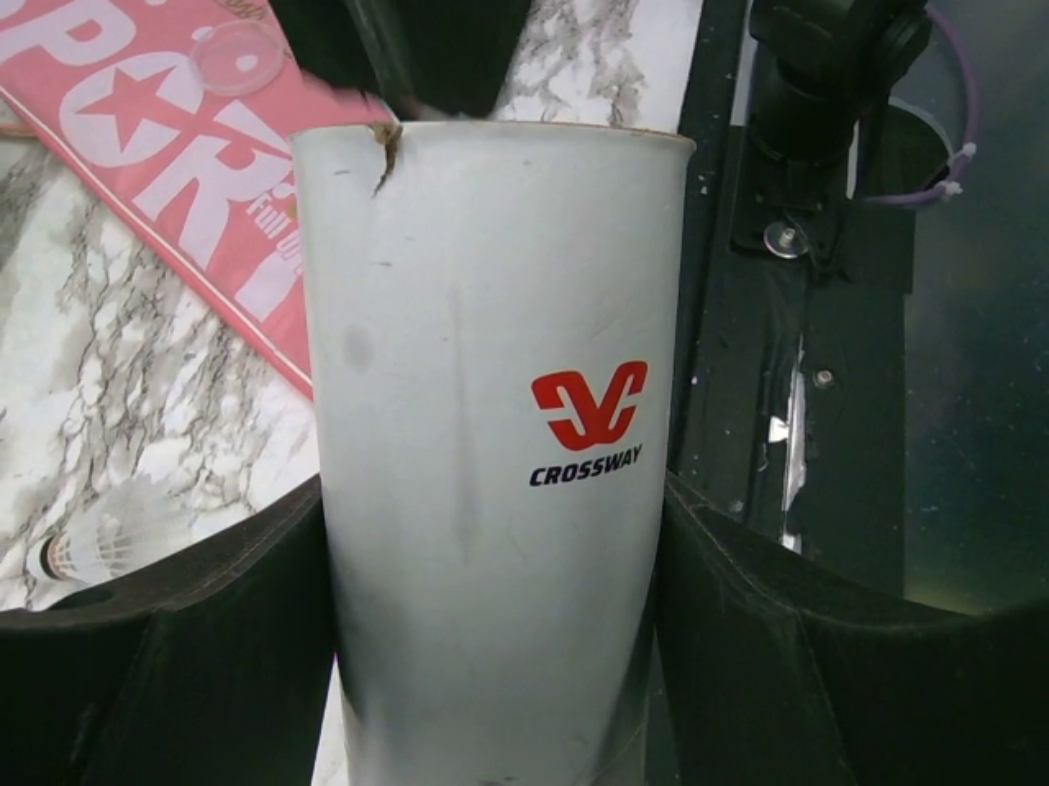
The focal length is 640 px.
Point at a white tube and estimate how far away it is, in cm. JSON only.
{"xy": [494, 293], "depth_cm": 8.2}
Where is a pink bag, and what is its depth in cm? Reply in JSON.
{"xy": [172, 102], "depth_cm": 44.8}
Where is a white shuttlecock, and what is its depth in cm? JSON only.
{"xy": [133, 528], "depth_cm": 36.0}
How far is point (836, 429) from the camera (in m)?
0.365
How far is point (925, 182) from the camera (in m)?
0.431
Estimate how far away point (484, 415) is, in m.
0.087
